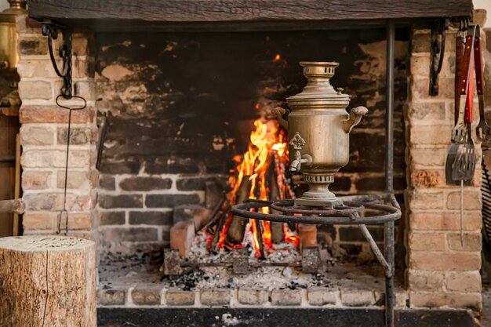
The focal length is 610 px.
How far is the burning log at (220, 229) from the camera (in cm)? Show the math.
Edge pixels: (227, 206), (212, 253)
True size ~ 29.4 cm
Size in the image = sqrt((227 - 212)**2 + (253 - 206)**2) = 49 px
Depth = focal length * true size / size in the image = 610 * 29.4 / 49 = 366.0 cm
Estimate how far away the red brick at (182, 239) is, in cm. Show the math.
Edge pixels: (182, 221), (182, 258)
True size ~ 20.9 cm
Size in the image = 258 - 221 = 37 px
Depth = focal length * true size / size in the image = 610 * 20.9 / 37 = 344.6 cm
